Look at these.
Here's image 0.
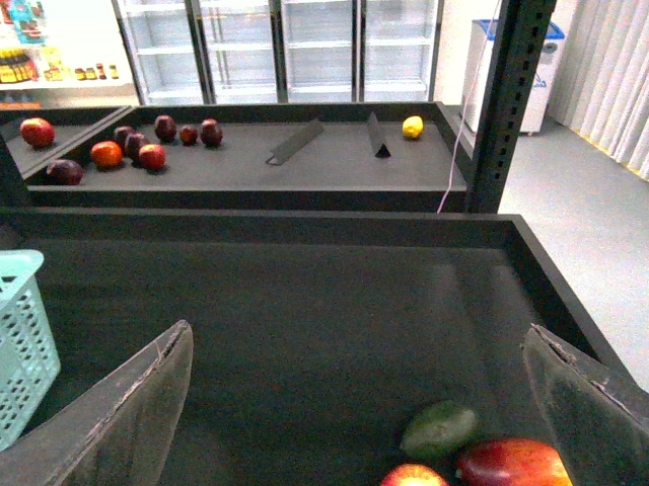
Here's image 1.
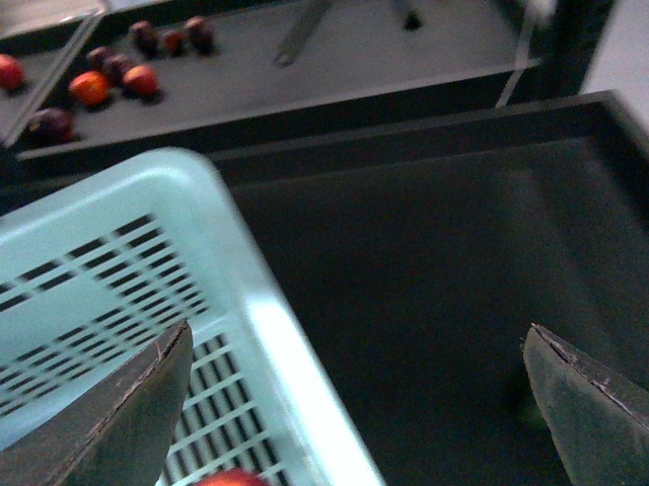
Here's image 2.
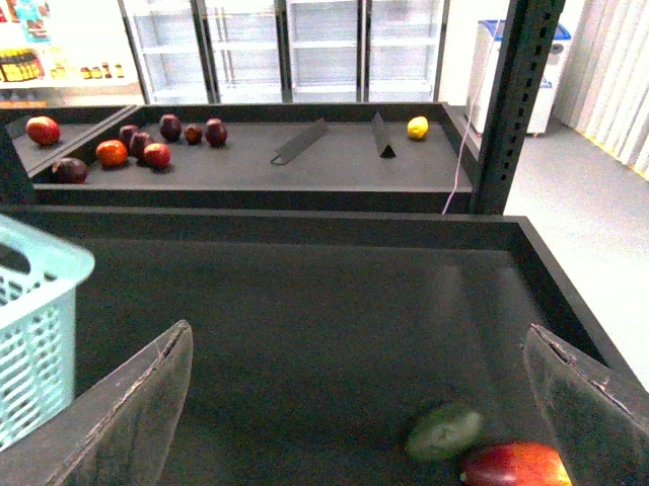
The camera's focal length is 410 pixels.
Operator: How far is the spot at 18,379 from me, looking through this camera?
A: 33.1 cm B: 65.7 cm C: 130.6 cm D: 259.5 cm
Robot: A
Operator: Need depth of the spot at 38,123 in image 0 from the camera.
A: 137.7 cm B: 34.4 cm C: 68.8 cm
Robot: A
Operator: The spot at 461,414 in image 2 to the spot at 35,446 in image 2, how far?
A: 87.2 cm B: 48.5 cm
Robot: B
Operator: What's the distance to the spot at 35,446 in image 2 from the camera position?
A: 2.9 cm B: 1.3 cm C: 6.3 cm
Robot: C
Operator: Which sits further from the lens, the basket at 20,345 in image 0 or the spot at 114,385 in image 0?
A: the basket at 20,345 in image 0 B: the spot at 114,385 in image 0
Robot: A
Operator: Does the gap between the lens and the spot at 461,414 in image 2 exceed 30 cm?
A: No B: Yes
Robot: B
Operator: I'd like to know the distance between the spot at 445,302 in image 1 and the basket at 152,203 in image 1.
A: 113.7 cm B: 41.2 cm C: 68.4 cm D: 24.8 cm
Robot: B
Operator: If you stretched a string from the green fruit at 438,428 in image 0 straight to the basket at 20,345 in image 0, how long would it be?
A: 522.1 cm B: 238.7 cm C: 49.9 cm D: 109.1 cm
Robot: C
